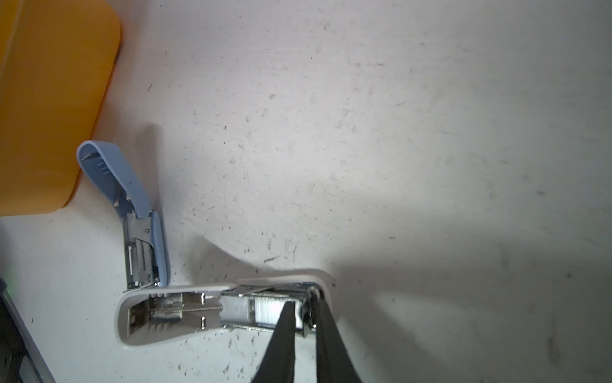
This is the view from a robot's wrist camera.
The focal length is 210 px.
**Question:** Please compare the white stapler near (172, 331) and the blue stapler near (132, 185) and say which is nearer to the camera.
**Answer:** white stapler

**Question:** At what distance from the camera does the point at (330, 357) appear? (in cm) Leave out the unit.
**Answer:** 6.4

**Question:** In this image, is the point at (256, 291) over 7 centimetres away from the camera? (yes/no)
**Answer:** yes

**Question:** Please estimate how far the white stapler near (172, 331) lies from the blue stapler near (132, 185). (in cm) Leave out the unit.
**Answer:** 9.9

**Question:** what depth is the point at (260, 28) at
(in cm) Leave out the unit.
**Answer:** 14.7

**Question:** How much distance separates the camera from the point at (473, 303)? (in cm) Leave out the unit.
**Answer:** 8.8

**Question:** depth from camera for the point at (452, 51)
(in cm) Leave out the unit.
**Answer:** 9.9

